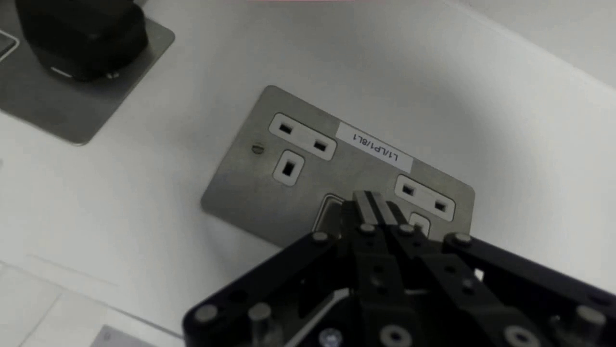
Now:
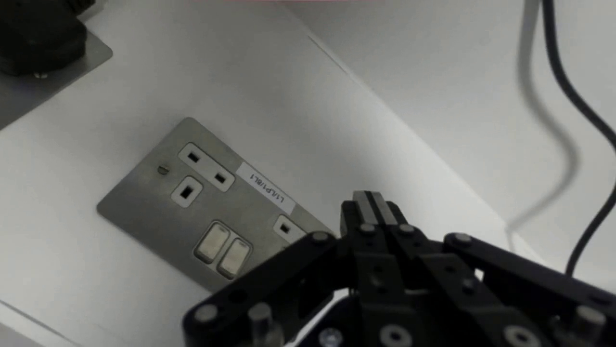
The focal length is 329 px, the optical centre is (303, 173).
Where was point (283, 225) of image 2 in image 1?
[405, 187]
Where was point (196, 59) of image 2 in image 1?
[260, 20]
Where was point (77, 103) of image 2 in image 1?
[153, 96]
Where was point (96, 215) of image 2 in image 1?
[201, 210]
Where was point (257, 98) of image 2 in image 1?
[336, 47]
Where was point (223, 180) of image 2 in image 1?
[324, 147]
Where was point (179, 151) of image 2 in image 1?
[269, 124]
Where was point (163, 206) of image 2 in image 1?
[268, 189]
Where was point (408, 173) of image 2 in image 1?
[539, 95]
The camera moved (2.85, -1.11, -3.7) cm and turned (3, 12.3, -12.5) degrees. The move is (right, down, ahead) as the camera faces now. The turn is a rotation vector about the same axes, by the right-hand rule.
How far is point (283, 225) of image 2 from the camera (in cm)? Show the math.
Match in image 1: (405, 187)
Lens distortion: small
Without the rotation = (405, 187) rotated by (-3, -12.3, 12.5) degrees = (325, 217)
Disparity in x = 325 - 283 = 42 px
Pixels from centre = 325 - 303 = 22 px
Depth = (focal length * move right - pixels from centre * move ahead) / disparity = (329 * 2.85 - 22 * (-3.7)) / 42 = (937.65 - (-81.4)) / 42 = 1019.05 / 42 = 24.3 cm
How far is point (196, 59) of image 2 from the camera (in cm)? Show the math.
Match in image 1: (260, 20)
Lens distortion: small
Without the rotation = (260, 20) rotated by (-3, -12.3, 12.5) degrees = (221, 21)
Disparity in y = 21 - 59 = -38 px
Pixels from centre = 21 - 173 = -152 px
Depth = (focal length * move down - pixels from centre * move ahead) / disparity = (329 * (-1.11) - (-152) * (-3.7)) / (-38) = (-365.19 - 562.4) / (-38) = -927.59 / (-38) = 24.4 cm
